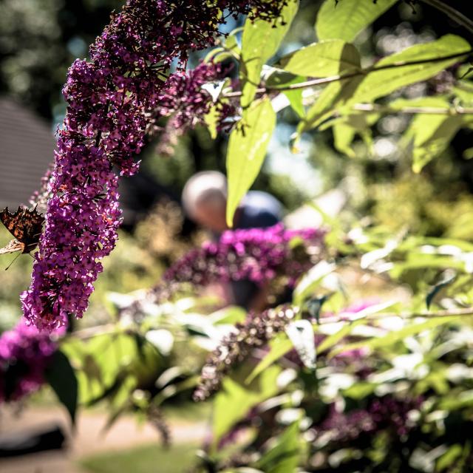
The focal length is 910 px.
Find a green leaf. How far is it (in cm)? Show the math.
Pixel: (395, 335)
Opposite edges: (329, 355), (457, 318)
Span in the image = sqrt((457 - 329)^2 + (355 - 318)^2) = 133 px
True span ≈ 11.2 cm
Depth = focal length * true span / span in the image = 910 * 11.2 / 133 = 76.6 cm
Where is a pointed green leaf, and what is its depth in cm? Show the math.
Pixel: (247, 151)
Opposite edges: (228, 225), (264, 98)
Span in the image = sqrt((264 - 228)^2 + (225 - 98)^2) = 132 px
True span ≈ 9.7 cm
Depth = focal length * true span / span in the image = 910 * 9.7 / 132 = 66.9 cm
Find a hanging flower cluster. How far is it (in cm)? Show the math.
Pixel: (247, 256)
Opposite edges: (165, 273), (321, 243)
Span in the image = sqrt((321 - 165)^2 + (273 - 243)^2) = 159 px
True span ≈ 16.8 cm
Depth = focal length * true span / span in the image = 910 * 16.8 / 159 = 96.2 cm
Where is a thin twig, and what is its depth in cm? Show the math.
Pixel: (351, 74)
Opposite edges: (225, 96), (471, 52)
Span in the image = sqrt((471 - 225)^2 + (96 - 52)^2) = 250 px
True span ≈ 18.0 cm
Depth = focal length * true span / span in the image = 910 * 18.0 / 250 = 65.5 cm
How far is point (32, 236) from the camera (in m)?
0.61
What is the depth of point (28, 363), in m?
0.92
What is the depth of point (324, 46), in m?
0.65
